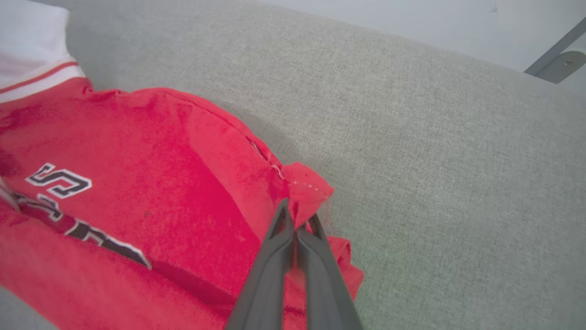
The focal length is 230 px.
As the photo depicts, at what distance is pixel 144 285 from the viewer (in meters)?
0.16

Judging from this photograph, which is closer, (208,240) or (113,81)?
(208,240)

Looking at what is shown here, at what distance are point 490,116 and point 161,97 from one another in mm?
291

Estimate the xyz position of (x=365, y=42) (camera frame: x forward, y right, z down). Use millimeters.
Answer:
(240, 79, -151)

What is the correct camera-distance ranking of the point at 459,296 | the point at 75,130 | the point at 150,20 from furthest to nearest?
1. the point at 150,20
2. the point at 75,130
3. the point at 459,296

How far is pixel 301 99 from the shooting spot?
213 millimetres

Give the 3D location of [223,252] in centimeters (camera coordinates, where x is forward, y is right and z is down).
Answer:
(16.4, -5.0, 5.0)

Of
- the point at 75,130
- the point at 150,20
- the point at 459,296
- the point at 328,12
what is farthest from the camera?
the point at 328,12

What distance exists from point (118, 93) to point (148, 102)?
0.116 ft

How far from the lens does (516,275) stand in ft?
0.49

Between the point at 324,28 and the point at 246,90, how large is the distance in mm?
122

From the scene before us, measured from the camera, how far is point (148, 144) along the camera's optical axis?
7.68 inches

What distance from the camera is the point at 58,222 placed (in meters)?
0.18

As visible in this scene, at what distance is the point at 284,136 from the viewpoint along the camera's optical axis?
20.0cm

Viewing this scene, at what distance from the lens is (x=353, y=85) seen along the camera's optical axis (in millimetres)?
216

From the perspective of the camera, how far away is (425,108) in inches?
7.90

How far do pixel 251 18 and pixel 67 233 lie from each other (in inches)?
11.48

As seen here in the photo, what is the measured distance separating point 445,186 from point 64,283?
11.60 inches

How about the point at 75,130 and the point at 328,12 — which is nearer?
the point at 75,130

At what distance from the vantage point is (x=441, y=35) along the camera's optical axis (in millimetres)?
354

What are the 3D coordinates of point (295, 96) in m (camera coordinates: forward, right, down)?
(0.215, 0.003, -0.083)

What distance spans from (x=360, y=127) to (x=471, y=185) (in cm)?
9.8

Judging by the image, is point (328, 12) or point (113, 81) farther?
point (328, 12)
